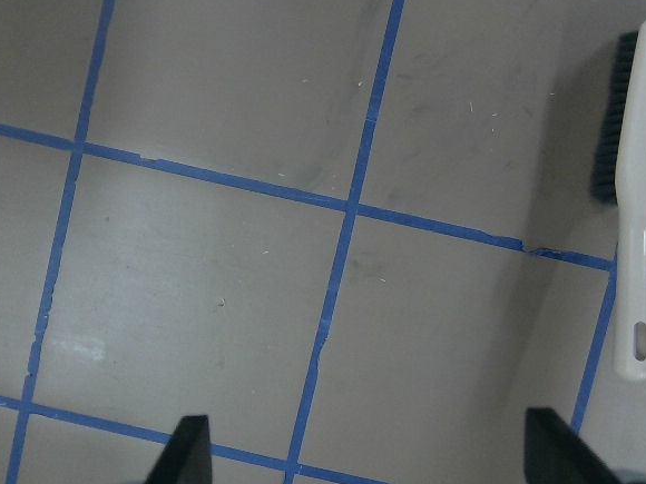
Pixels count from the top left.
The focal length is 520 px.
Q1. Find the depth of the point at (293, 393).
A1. Approx. 46.0 centimeters.

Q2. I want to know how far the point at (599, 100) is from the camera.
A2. Approx. 44.0 centimeters.

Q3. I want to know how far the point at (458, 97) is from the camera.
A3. Approx. 44.2 centimeters.

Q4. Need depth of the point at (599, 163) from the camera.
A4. Approx. 44.3 centimeters.

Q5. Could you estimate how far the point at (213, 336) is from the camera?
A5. Approx. 45.8 centimeters.

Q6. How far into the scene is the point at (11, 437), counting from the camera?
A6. Approx. 46.7 centimeters.

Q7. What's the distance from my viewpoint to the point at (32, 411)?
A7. Approx. 46.5 centimeters.

